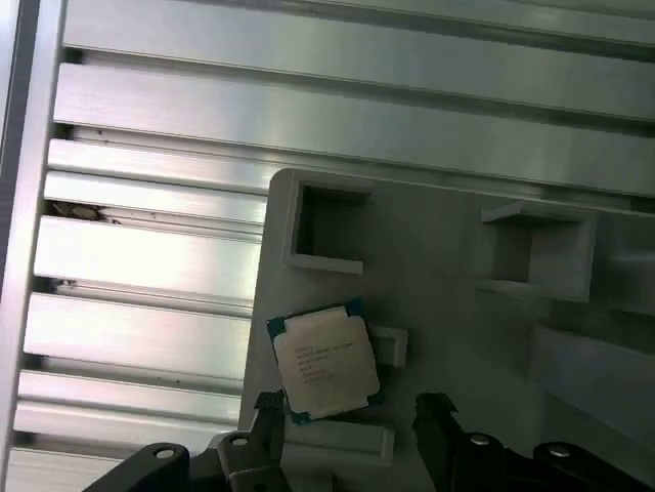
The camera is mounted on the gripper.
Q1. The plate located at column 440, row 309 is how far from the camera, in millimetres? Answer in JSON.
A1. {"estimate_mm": 201}

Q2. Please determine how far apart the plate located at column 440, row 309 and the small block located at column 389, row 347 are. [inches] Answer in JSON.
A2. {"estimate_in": 1.3}

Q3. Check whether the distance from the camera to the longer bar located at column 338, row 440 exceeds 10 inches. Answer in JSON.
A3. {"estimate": false}

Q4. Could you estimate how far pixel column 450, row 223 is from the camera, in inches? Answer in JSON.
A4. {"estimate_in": 7.9}

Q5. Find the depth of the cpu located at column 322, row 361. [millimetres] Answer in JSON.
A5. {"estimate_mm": 185}

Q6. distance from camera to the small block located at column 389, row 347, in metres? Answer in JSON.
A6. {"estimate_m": 0.189}

